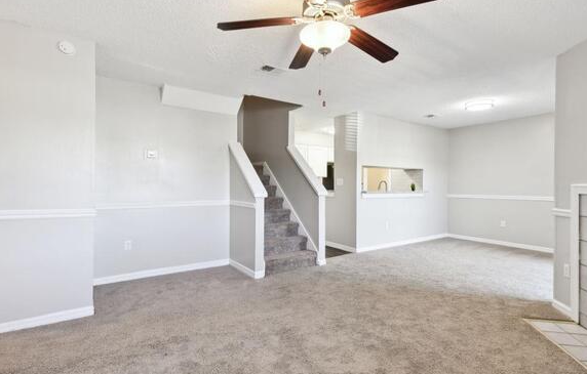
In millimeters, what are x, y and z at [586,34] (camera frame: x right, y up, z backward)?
(2313, 1205, -2357)

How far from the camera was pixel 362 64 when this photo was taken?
3022mm

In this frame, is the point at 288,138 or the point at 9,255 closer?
the point at 9,255

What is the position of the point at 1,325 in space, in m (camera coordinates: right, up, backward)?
(-2.18, -1.04, -2.37)

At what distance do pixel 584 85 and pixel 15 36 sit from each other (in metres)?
4.53

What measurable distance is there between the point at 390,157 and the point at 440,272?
2292 mm

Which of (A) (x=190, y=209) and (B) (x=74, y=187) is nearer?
(B) (x=74, y=187)

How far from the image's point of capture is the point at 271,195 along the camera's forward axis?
17.3 feet

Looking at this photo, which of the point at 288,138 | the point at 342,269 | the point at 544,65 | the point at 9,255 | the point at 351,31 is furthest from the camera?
the point at 288,138

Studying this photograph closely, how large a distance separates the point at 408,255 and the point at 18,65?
502 cm

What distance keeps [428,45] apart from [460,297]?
2.40 meters

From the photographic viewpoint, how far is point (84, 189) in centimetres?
267

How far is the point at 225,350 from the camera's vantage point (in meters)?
2.10

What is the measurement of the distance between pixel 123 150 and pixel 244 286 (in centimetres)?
209

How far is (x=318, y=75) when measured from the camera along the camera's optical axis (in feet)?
11.1

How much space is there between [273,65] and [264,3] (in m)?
1.05

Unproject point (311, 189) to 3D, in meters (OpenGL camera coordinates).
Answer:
(0.27, -0.03, -4.50)

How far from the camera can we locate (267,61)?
3022 millimetres

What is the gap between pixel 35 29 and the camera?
8.13ft

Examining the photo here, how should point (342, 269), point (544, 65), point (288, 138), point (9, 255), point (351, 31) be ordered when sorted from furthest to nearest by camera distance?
point (288, 138) → point (342, 269) → point (544, 65) → point (9, 255) → point (351, 31)

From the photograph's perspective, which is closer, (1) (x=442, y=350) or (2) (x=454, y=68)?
(1) (x=442, y=350)

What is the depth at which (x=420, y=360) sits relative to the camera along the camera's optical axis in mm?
1955

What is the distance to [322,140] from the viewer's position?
23.9 ft
